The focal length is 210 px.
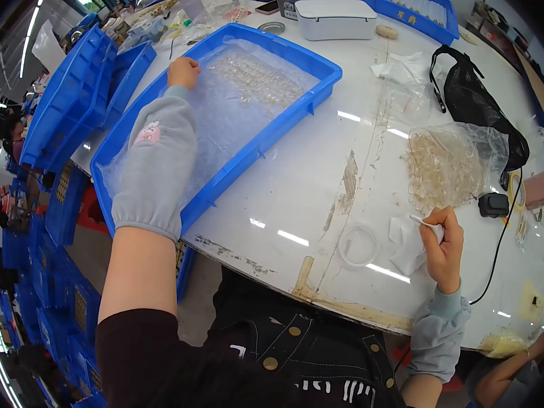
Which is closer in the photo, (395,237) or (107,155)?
(395,237)

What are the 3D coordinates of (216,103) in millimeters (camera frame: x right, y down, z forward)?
(-121, -221, 411)

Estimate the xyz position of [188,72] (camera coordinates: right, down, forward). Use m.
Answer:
(-0.174, -0.280, 0.353)

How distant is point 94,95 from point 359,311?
0.81m

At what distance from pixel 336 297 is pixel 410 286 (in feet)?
0.46

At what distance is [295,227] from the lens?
0.34 metres

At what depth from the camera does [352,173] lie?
34.1 cm

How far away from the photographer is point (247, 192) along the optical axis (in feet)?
1.23

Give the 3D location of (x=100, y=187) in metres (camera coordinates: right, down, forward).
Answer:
(-0.425, -0.045, 0.388)

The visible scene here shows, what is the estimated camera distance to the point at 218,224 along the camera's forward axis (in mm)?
373

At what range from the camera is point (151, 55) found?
1.714ft

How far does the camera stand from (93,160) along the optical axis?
40.2 cm

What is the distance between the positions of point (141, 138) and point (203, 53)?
0.36 meters

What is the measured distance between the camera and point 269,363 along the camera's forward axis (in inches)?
6.53

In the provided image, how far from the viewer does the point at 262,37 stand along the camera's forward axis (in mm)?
374

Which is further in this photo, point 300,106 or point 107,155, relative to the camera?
point 107,155

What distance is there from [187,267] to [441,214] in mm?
1167

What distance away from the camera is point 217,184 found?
0.31m

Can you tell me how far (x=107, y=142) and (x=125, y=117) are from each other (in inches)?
3.33

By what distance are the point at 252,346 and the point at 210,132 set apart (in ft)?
1.26
